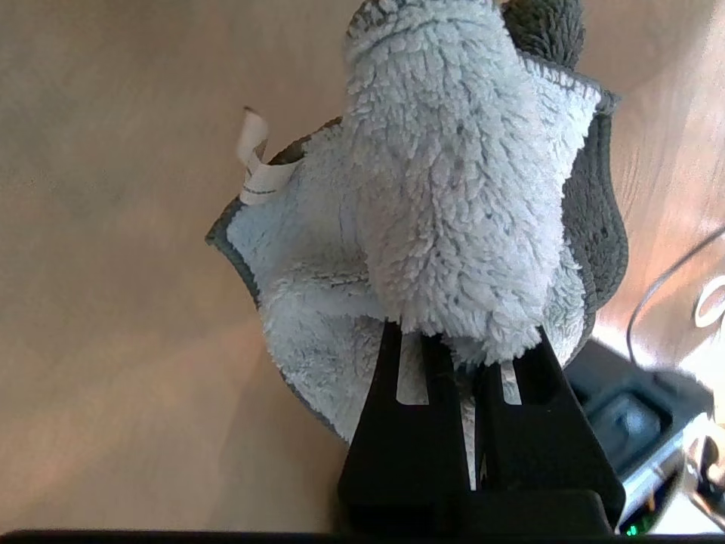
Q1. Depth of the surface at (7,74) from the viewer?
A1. around 10.8 inches

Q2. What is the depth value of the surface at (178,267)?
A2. around 13.7 inches

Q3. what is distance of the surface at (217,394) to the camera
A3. around 16.2 inches

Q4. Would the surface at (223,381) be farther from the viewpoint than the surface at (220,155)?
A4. yes

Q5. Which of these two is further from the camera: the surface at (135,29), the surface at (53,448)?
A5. the surface at (53,448)

